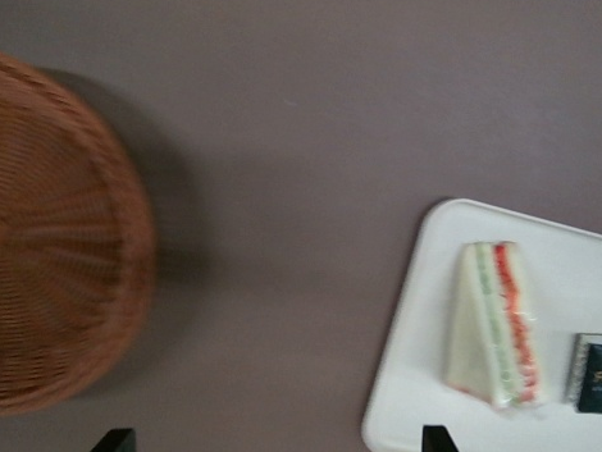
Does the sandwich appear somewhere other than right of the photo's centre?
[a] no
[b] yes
[a]
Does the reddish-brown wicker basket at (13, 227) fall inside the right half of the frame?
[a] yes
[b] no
[b]
